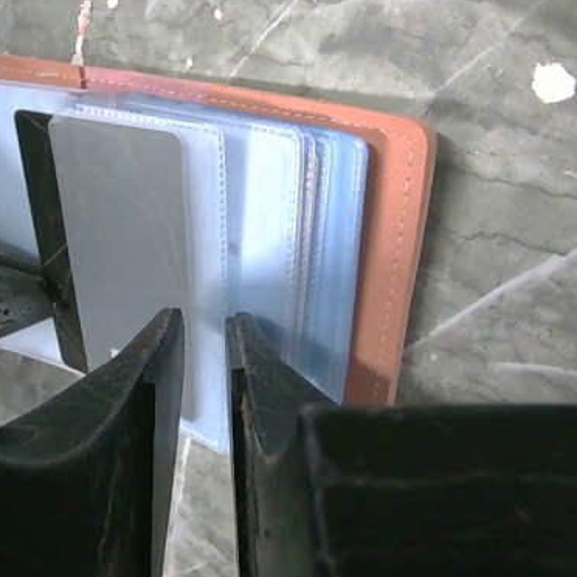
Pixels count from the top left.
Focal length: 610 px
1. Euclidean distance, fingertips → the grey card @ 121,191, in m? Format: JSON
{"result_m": 0.040}
